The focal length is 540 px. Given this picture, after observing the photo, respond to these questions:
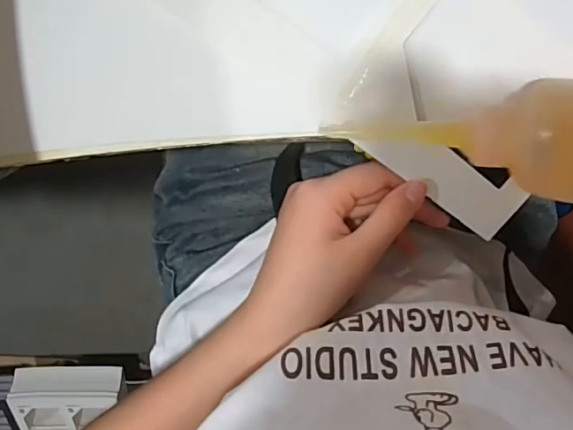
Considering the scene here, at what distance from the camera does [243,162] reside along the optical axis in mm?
382

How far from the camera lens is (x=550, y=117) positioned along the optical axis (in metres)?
0.214

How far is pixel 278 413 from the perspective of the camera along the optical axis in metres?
0.235

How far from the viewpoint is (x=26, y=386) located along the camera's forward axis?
3.482 feet

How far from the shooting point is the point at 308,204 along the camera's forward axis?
283 millimetres

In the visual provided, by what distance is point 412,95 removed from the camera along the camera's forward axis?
276 mm

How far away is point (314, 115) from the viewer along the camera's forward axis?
0.924ft

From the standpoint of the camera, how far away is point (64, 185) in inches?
41.55
